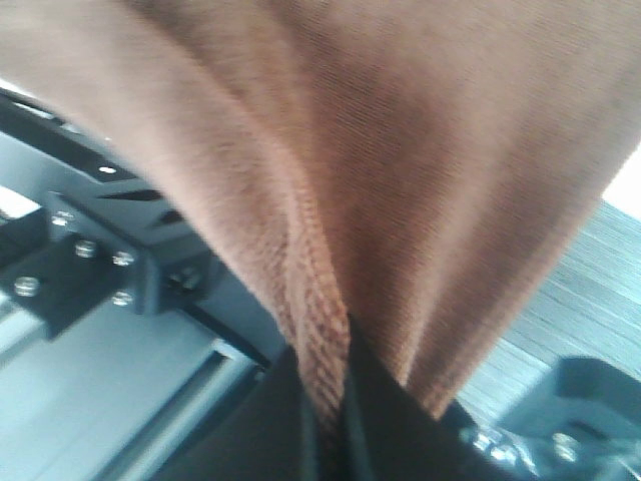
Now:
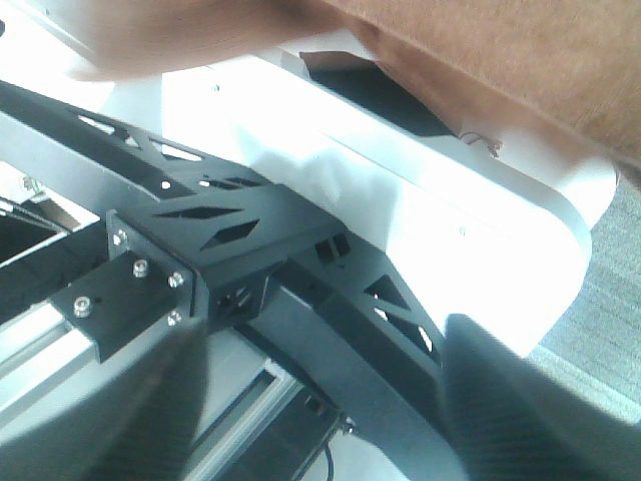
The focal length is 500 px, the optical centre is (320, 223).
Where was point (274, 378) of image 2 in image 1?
[227, 358]
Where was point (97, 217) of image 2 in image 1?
[35, 205]
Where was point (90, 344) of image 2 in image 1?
[39, 323]
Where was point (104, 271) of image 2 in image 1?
[47, 253]
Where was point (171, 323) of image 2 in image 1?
[121, 303]
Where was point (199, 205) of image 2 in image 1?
[143, 188]
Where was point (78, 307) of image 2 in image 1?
[24, 287]
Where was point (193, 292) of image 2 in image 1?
[142, 270]
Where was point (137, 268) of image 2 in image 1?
[82, 248]
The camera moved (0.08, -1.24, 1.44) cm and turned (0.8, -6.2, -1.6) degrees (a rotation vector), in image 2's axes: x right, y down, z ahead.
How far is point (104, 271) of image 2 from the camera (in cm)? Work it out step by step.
Same point in image 1: (47, 253)
Lens distortion: small
Without the rotation = (47, 253) rotated by (-0.8, 6.2, 1.6) degrees = (113, 252)
Parallax in y = 252 - 271 = -19 px
Pixels from centre = 252 - 223 = 29 px
Depth = (focal length * move down - pixels from centre * move ahead) / parallax = (500 * (-1.24) - 29 * 1.44) / (-19) = (-620 - 41.76) / (-19) = -661.76 / (-19) = 34.8 cm
